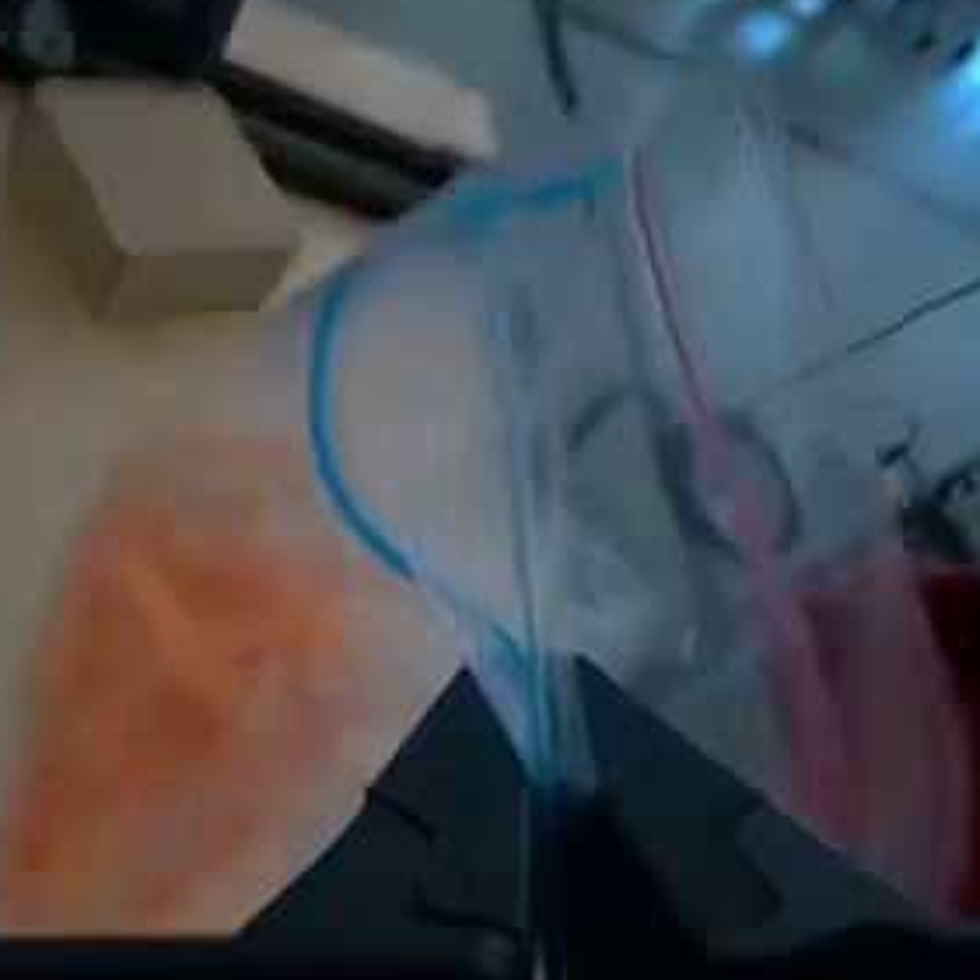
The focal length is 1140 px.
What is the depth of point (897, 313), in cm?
292.1
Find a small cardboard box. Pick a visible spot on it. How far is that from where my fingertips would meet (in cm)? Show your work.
Where the fingertips would meet: at (520, 691), depth ~ 10.9 cm
Small cardboard box: at (162, 215), depth ~ 53.0 cm
Forward = object depth - fingertip depth = 53.0 - 10.9 = 42.1 cm
Right of the fingertips ~ -12.6 cm
Down from the fingertips ~ -15.0 cm
Straight-line distance = sqrt(forward**2 + right**2 + down**2) = sqrt(42.1**2 + (-12.6)**2 + (-15.0)**2) = 46.4 cm
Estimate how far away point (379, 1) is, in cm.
244.4
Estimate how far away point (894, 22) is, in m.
4.22
